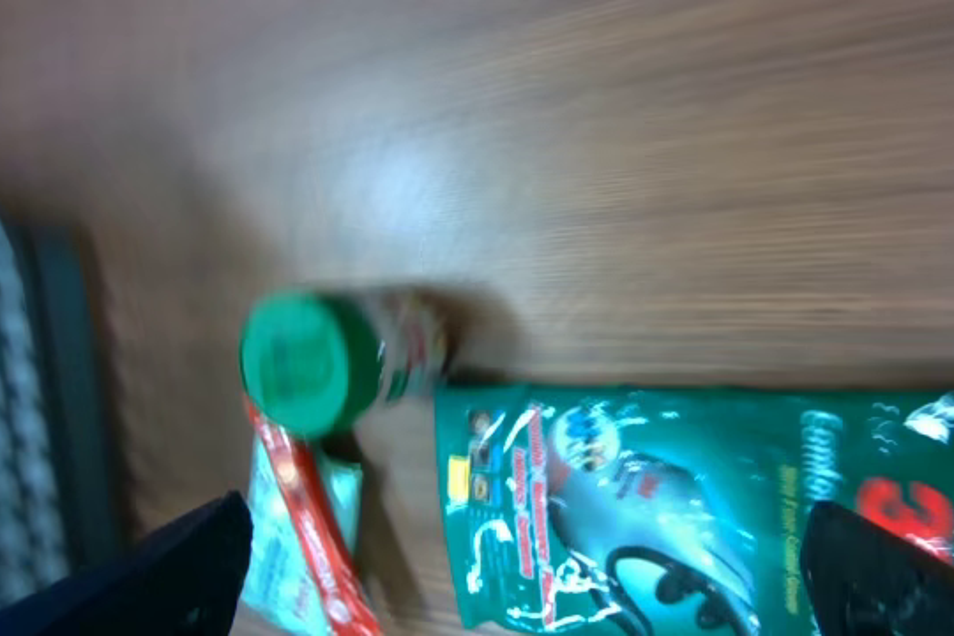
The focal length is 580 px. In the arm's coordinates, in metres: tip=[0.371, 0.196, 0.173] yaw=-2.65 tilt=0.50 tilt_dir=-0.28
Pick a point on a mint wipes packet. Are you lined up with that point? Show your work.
Mint wipes packet: pixel (631, 495)
Going straight down, the gripper lands at: (676, 358)
Offset right in the image ≈ -0.017 m
Offset up in the image ≈ -0.064 m
Image right, in the arm's axes = (cos(yaw), sin(yaw)) = (cos(-2.65), sin(-2.65)) = (-0.882, -0.472)
Image up, in the arm's axes = (-sin(yaw), cos(yaw)) = (0.472, -0.882)
Move = offset right × image right + offset up × image up = -0.017 × (-0.882, -0.472) + (-0.064) × (0.472, -0.882) = (-0.015, 0.064) m
New position = tip + move = (0.371, 0.196) + (-0.015, 0.064) = (0.356, 0.260) m
Length of the move = √((-0.015)² + 0.064²) = 0.066 m
Lined up (within 0.02 m)? 0.066 ≥ 0.02, so no
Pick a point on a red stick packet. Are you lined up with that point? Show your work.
Red stick packet: pixel (333, 567)
Going straight down, the gripper lands at: (676, 358)
Offset right in the image ≈ -0.183 m
Offset up in the image ≈ -0.128 m
Image right, in the arm's axes = (cos(yaw), sin(yaw)) = (cos(-2.65), sin(-2.65)) = (-0.882, -0.472)
Image up, in the arm's axes = (-sin(yaw), cos(yaw)) = (0.472, -0.882)
Move = offset right × image right + offset up × image up = -0.183 × (-0.882, -0.472) + (-0.128) × (0.472, -0.882) = (0.101, 0.199) m
New position = tip + move = (0.371, 0.196) + (0.101, 0.199) = (0.472, 0.395) m
Length of the move = √(0.101² + 0.199²) = 0.223 m
Lined up (within 0.02 m)? 0.223 ≥ 0.02, so no
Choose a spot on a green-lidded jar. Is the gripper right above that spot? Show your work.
Green-lidded jar: pixel (341, 350)
Going straight down, the gripper lands at: (676, 358)
Offset right in the image ≈ -0.126 m
Offset up in the image ≈ 0.008 m
Image right, in the arm's axes = (cos(yaw), sin(yaw)) = (cos(-2.65), sin(-2.65)) = (-0.882, -0.472)
Image up, in the arm's axes = (-sin(yaw), cos(yaw)) = (0.472, -0.882)
Move = offset right × image right + offset up × image up = -0.126 × (-0.882, -0.472) + 0.008 × (0.472, -0.882) = (0.115, 0.052) m
New position = tip + move = (0.371, 0.196) + (0.115, 0.052) = (0.486, 0.248) m
Length of the move = √(0.115² + 0.052²) = 0.126 m
Lined up (within 0.02 m)? 0.126 ≥ 0.02, so no
